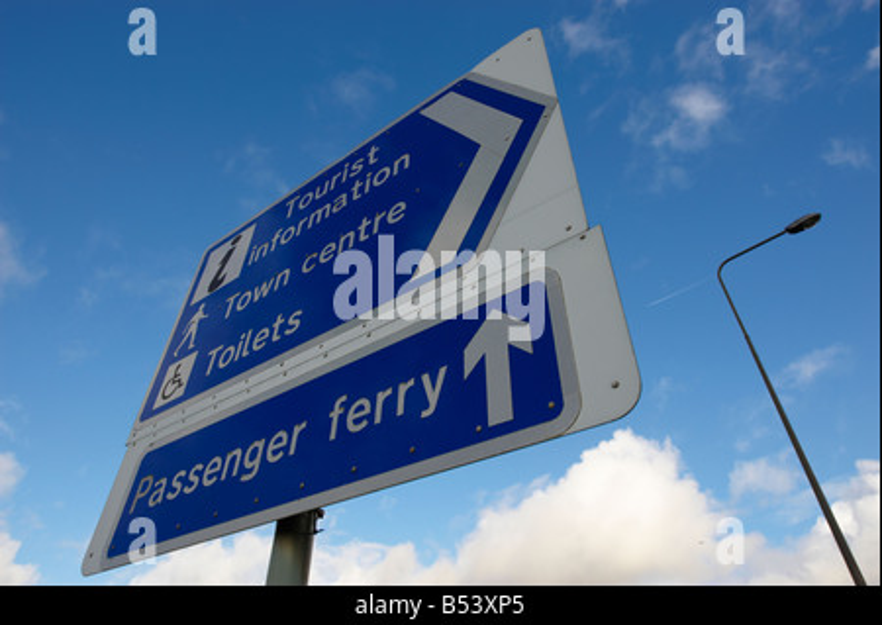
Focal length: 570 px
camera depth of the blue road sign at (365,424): 1.39 metres.
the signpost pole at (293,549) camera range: 1.48 metres.
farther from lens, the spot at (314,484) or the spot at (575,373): The spot at (314,484).
